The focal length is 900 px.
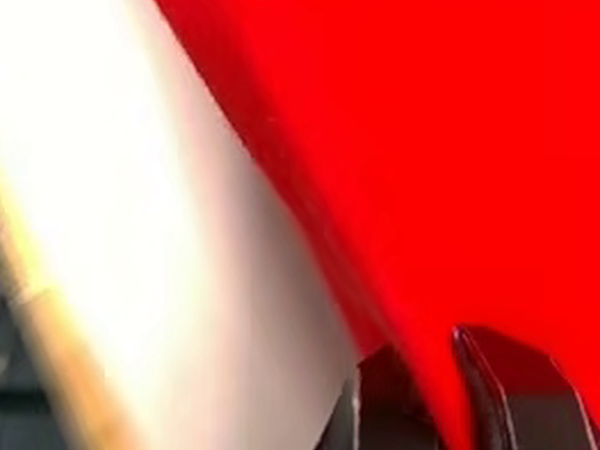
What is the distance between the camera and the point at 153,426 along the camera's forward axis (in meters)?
0.133

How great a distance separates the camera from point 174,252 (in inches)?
5.68

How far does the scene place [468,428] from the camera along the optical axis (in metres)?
0.070

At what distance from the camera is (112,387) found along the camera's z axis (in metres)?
0.137

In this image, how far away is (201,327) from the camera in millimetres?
138

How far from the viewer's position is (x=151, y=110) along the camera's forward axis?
15.8 cm

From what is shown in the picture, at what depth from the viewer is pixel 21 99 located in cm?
16.6

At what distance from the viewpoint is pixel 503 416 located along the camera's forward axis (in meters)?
0.068

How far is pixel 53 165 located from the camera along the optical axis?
0.520 feet
